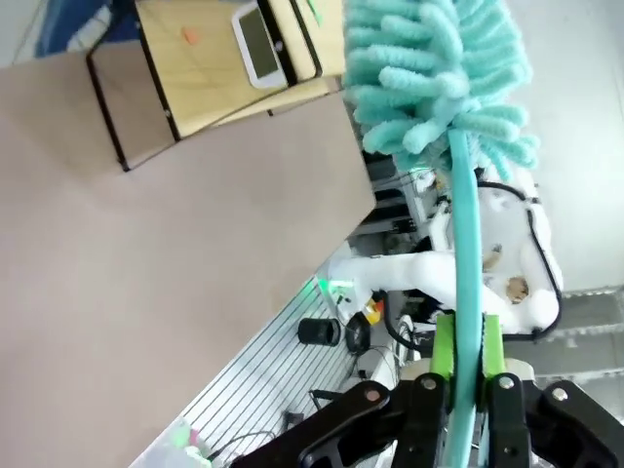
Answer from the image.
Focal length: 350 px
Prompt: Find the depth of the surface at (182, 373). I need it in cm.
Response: Around 52.9 cm.

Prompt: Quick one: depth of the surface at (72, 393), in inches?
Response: Roughly 14.1 in.

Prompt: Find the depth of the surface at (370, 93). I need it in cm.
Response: Somewhere near 13.5 cm.

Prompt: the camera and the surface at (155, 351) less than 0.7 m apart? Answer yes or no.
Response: Yes.

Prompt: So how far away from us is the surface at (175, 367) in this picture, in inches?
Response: 20.6 in or so.

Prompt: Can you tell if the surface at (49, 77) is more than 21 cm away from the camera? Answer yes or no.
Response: Yes.

